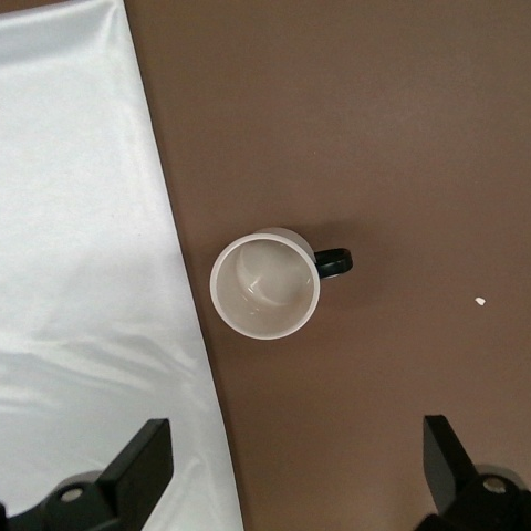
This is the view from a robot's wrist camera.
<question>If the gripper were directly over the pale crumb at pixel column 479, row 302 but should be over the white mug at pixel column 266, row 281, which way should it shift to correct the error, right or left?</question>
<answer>left</answer>
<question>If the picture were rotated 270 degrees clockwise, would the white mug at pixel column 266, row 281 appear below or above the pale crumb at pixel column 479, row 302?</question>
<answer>below</answer>
